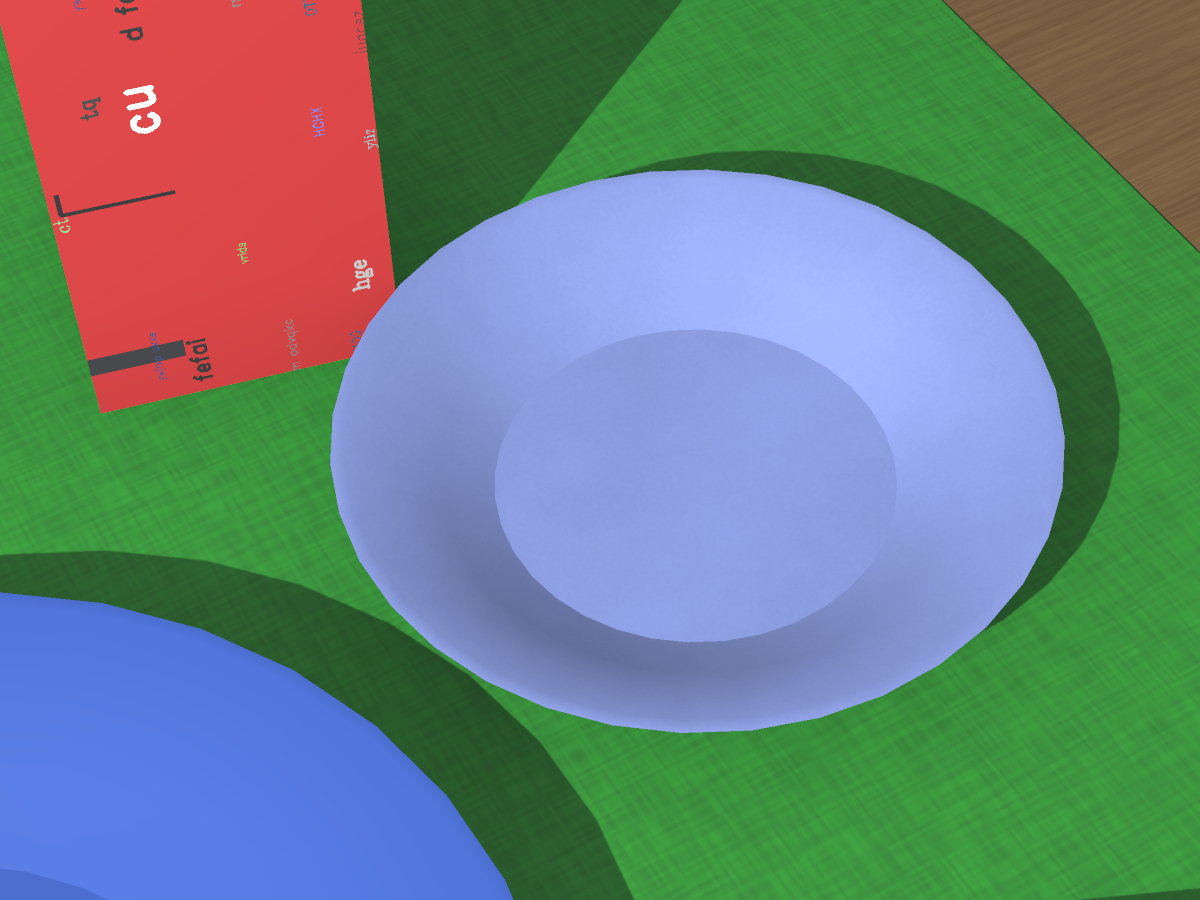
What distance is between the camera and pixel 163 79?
0.541 meters

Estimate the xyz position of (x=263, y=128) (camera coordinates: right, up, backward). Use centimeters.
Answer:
(-7.2, 6.8, -55.9)

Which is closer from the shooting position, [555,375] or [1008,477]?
[1008,477]

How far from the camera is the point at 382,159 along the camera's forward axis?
0.664 m

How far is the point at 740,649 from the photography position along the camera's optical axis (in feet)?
1.829

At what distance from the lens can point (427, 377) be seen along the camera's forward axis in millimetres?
597

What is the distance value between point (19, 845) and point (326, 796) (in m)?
0.064

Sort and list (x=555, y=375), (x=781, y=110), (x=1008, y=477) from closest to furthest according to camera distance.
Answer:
(x=1008, y=477)
(x=555, y=375)
(x=781, y=110)

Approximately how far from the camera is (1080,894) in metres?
0.525

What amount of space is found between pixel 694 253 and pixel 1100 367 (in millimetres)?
99

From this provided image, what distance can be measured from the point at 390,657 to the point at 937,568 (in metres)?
0.119

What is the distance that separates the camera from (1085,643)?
22.21 inches

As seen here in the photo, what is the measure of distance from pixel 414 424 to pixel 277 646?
0.196 feet

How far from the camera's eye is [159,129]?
55.1cm

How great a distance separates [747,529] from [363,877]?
4.84 inches

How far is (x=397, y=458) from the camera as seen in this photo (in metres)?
0.581

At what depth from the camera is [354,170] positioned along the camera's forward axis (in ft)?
1.887

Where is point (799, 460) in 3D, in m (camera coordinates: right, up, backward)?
(0.045, -0.002, -0.593)

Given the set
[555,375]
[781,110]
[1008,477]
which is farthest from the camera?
[781,110]

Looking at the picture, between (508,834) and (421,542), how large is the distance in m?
0.069

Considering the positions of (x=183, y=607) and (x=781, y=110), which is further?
(x=781, y=110)

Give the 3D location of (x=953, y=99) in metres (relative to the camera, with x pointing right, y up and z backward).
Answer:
(0.091, 0.090, -0.673)
